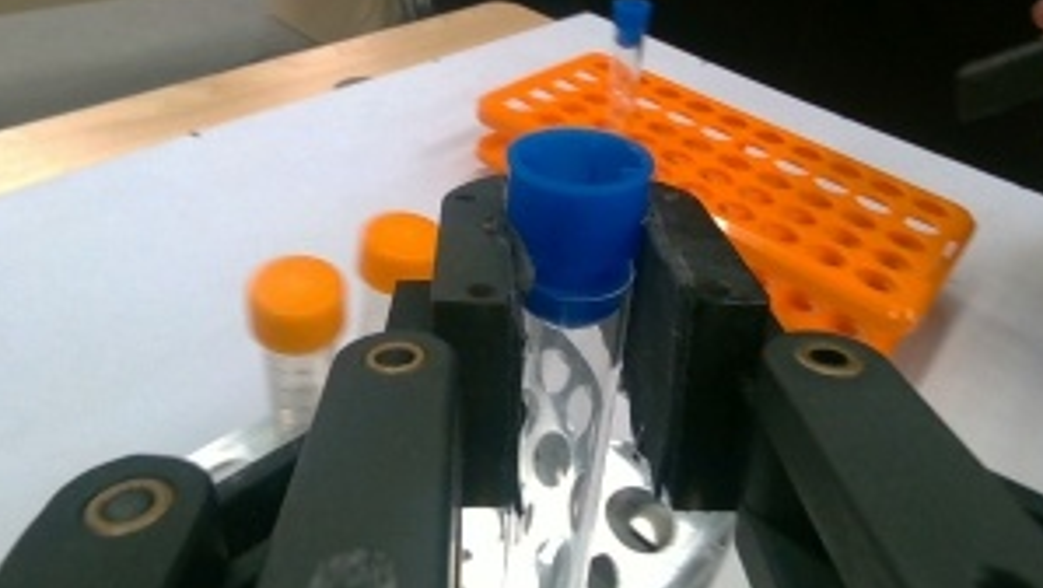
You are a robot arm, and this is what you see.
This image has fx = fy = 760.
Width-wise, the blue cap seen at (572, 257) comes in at 0.6 in.
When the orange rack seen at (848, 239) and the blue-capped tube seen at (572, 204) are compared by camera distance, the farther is the orange rack.
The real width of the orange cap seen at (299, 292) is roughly 0.7 in.
